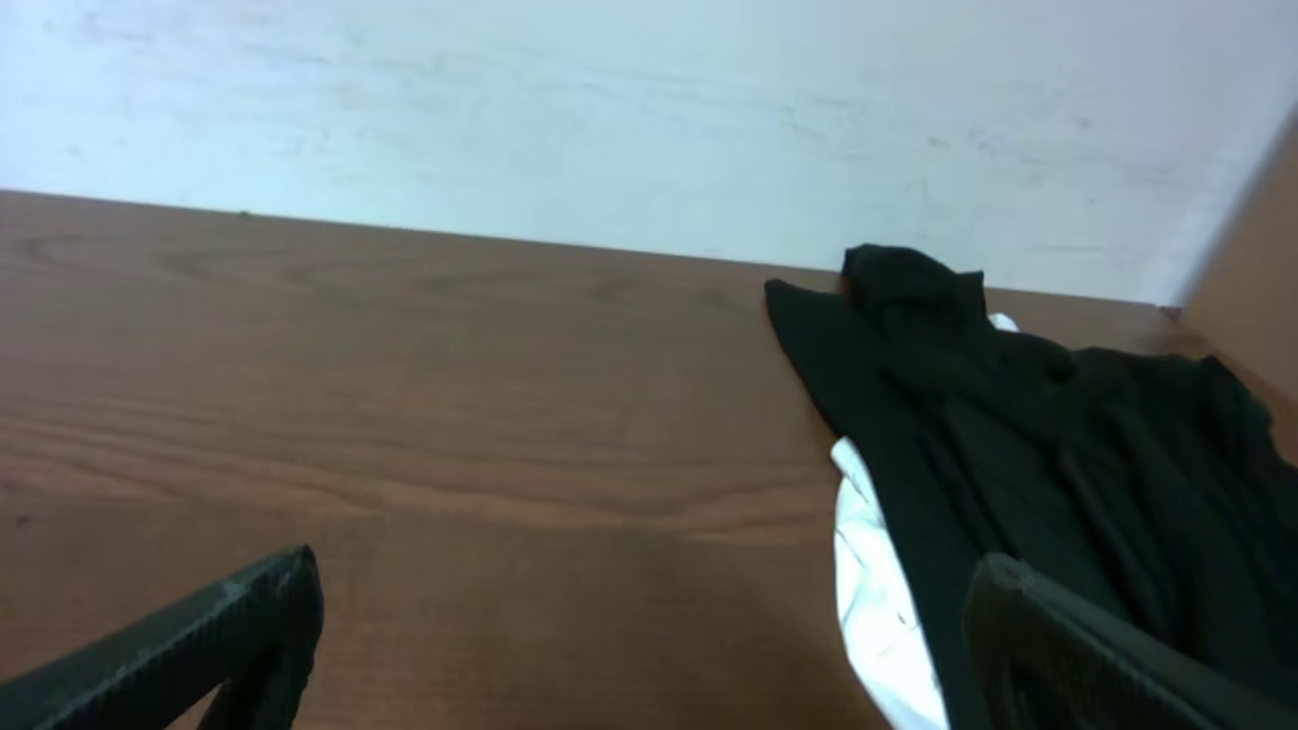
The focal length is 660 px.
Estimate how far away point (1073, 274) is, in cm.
63.4
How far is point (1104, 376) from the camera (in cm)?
45.1
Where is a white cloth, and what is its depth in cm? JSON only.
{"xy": [877, 578], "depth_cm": 30.8}
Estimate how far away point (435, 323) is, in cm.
46.6
